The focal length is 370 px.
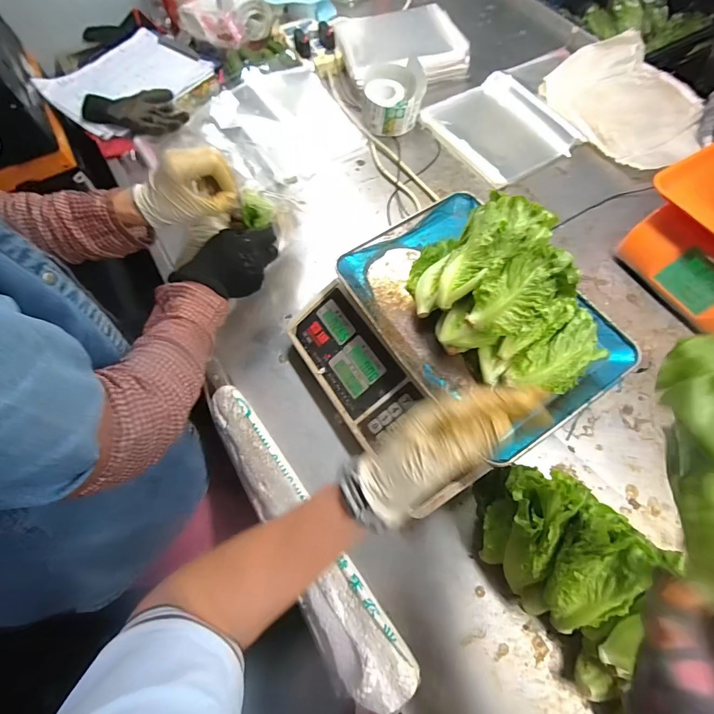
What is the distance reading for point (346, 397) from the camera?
48.8cm

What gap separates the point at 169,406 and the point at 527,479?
0.363 metres

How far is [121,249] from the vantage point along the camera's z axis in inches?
18.45

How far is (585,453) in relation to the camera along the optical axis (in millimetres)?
497

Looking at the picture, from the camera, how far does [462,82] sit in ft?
2.682

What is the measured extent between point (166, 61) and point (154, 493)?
3.050 ft

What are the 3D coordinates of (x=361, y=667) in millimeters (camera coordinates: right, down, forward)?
(4, 303, 360)

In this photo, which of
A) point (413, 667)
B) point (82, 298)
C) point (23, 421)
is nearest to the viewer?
point (23, 421)

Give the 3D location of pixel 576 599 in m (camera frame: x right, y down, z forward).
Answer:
(0.208, 0.230, 0.349)

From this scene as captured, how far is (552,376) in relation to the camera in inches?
15.70

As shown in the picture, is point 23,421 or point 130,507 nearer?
point 23,421

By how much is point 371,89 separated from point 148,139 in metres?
0.442

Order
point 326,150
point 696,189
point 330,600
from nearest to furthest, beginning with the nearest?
point 330,600
point 696,189
point 326,150

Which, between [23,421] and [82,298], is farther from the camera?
[82,298]

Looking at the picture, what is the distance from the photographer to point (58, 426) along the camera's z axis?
0.232 m

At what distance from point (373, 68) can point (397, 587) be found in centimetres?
88.1

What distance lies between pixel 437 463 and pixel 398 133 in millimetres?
715

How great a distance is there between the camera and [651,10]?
1061mm

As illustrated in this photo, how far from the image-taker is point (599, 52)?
0.779 metres

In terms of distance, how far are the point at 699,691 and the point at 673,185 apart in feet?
1.974

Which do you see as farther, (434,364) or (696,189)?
(696,189)

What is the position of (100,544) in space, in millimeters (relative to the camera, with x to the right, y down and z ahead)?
(-277, 203, 399)

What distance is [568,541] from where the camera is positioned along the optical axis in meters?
0.367
